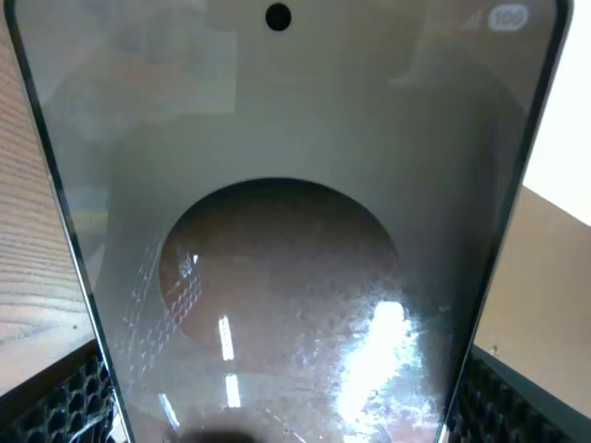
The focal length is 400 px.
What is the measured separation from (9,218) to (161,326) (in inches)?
6.79

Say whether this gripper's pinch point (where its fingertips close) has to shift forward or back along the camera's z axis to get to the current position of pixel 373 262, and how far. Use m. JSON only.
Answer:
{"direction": "back", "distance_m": 0.019}

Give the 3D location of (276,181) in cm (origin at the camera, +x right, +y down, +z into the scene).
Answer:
(-0.3, -0.7, 7.1)

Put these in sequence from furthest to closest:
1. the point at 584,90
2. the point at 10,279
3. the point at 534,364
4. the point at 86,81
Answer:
the point at 534,364 > the point at 584,90 > the point at 10,279 > the point at 86,81

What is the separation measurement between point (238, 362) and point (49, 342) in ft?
0.94

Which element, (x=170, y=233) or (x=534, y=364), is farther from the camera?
(x=534, y=364)

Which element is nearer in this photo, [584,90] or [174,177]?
[174,177]

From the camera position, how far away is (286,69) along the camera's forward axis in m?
0.06

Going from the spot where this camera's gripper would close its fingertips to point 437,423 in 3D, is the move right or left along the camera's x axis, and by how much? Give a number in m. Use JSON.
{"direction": "right", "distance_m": 0.036}

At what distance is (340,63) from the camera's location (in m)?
0.06

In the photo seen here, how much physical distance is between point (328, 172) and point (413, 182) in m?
0.01

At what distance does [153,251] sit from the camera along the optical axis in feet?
0.25

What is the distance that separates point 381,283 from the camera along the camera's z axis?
0.08 metres

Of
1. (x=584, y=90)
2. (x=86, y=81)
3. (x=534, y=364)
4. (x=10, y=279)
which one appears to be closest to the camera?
(x=86, y=81)

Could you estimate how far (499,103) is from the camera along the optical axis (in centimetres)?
6.4

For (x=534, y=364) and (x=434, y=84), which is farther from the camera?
(x=534, y=364)

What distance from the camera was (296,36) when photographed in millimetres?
61

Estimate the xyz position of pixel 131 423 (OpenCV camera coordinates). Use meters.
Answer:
(-0.038, 0.046, 0.090)

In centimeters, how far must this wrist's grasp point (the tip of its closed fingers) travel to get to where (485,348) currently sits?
78.3

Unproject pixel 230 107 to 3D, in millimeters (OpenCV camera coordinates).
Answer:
(-11, -19, 66)

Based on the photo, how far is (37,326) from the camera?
27.8 cm

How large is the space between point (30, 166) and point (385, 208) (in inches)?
7.52

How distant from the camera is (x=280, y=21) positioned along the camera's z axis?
0.06 meters

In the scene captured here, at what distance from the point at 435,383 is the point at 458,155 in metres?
0.05

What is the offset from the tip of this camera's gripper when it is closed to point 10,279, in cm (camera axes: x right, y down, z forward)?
(-16.5, 0.1, 13.4)

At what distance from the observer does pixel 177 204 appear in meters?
0.07
